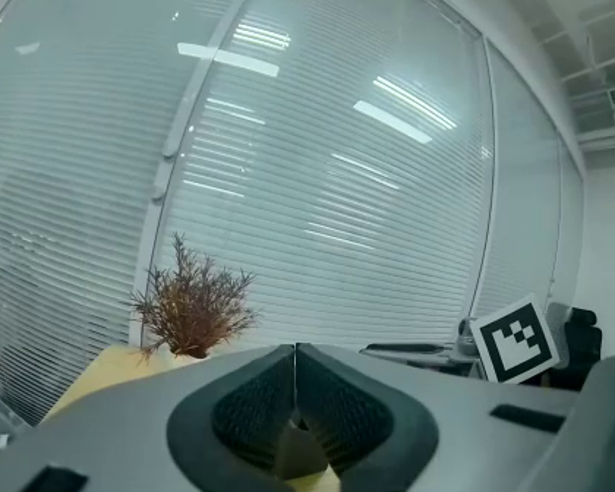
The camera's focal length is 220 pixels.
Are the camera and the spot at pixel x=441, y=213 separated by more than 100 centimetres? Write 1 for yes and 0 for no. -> 0
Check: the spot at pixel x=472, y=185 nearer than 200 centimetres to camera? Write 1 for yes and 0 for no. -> 1
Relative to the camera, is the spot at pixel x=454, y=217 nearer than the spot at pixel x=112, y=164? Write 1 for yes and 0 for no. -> 0
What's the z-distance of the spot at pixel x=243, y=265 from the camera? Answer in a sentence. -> The spot at pixel x=243, y=265 sits about 51.6 centimetres away.
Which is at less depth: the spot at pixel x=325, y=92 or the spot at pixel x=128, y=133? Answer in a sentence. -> The spot at pixel x=128, y=133 is the nearer one.
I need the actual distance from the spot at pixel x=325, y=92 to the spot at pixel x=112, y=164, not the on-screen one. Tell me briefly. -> About 57.5 centimetres apart.
